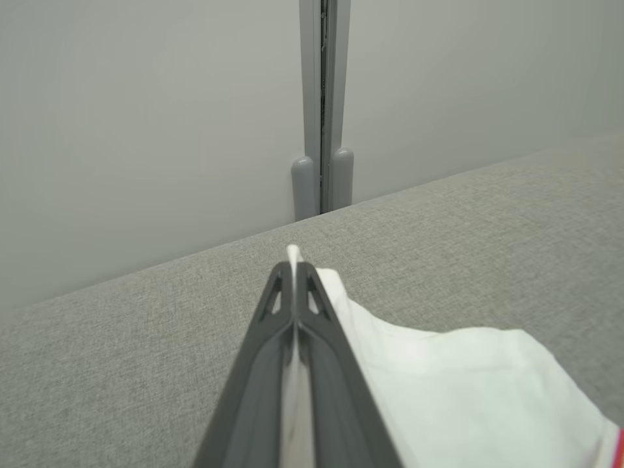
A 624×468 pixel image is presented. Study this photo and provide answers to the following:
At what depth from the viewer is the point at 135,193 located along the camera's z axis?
0.453 meters

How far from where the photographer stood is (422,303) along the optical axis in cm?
16.9

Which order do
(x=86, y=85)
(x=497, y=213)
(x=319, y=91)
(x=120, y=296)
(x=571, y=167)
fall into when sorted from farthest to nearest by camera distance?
(x=319, y=91) > (x=86, y=85) > (x=571, y=167) > (x=497, y=213) > (x=120, y=296)

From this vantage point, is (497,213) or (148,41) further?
(148,41)

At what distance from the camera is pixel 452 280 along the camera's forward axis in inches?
7.14

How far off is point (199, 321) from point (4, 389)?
3.77 inches

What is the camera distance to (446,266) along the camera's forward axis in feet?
0.627

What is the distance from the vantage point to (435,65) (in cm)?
52.7

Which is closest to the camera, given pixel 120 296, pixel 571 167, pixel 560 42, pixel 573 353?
pixel 573 353

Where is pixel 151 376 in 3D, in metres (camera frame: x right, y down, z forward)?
(-0.074, 0.066, 0.141)

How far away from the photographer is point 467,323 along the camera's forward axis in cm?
15.8

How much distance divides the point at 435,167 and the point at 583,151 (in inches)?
14.48

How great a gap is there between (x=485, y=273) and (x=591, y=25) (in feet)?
2.404

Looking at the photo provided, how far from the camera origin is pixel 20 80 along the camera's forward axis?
1.059 feet

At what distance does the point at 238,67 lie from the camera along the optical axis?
410 mm

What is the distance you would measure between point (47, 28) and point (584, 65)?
916mm

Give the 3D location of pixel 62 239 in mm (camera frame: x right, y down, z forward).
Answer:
(-364, 8, 445)

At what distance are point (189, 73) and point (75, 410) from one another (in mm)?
382

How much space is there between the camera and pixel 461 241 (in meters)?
0.209

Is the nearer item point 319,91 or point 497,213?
point 497,213

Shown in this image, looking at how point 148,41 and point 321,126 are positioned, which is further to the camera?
point 321,126

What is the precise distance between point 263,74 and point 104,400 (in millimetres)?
414

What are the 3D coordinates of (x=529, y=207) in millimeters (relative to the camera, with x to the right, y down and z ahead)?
(162, -20, 239)
